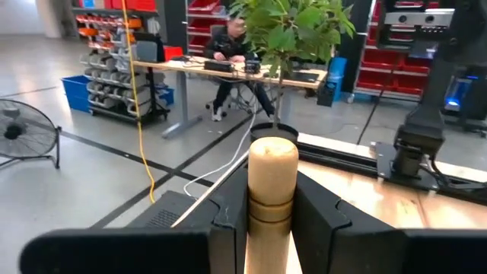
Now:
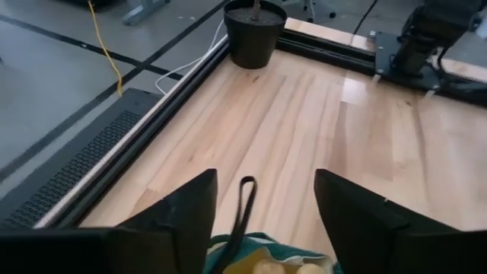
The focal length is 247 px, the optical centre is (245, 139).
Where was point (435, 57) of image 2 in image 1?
[429, 162]
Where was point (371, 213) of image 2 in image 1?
on the gripper
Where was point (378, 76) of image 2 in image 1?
[381, 178]
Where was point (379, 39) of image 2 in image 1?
[378, 148]
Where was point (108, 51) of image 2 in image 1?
[146, 160]
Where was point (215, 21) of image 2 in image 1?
[239, 134]
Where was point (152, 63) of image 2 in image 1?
[182, 170]
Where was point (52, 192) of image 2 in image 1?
out of view
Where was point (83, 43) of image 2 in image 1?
[126, 154]
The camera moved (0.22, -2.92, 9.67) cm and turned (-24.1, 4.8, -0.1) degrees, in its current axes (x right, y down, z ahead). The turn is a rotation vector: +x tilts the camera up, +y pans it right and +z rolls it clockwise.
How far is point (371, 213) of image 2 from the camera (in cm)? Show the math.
In image 1: it moves with the camera, so can't triangulate
Depth by eye ≈ 6.6 cm
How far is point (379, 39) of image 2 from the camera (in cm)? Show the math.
In image 1: (378, 148)
Lens distortion: small
Corrected for the turn = (378, 148) rotated by (24.1, -4.8, 0.1) degrees = (361, 41)
Disparity in x = 361 − 379 = -18 px
Pixels from centre = 361 − 245 = 116 px
Depth = (focal length × move right − pixels from centre × move ahead) / disparity = (247 × 0.22 − 116 × 9.67) / (-18) = (54.34 − 1121.72) / (-18) = -1067.38 / (-18) = 59.3 cm
